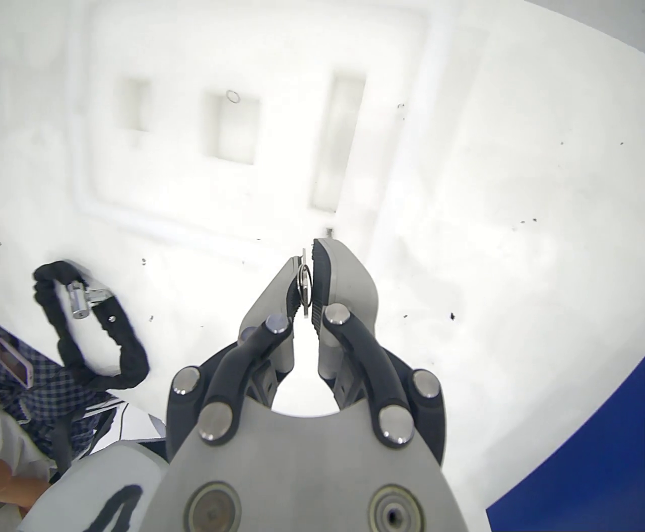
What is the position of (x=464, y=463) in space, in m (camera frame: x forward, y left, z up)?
(0.283, -0.188, -0.261)

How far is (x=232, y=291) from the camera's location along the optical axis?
0.890 ft

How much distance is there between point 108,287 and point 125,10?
0.306 m

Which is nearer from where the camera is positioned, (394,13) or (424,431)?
(424,431)

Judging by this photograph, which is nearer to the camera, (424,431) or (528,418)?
(424,431)

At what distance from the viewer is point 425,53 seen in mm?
141

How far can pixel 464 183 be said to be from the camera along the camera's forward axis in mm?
187

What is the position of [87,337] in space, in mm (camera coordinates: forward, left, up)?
(357, 358, -125)

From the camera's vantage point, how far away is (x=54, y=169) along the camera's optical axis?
0.870 feet

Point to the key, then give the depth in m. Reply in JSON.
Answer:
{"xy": [305, 288], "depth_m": 0.110}

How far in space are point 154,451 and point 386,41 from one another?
69.2 cm

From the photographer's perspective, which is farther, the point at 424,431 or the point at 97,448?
the point at 97,448

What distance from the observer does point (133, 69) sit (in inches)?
7.20

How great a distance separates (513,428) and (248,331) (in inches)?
13.51

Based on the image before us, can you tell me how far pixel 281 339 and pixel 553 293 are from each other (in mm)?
251

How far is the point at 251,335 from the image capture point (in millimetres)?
84

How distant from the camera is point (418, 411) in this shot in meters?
0.064

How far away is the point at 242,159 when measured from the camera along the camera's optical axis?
191mm
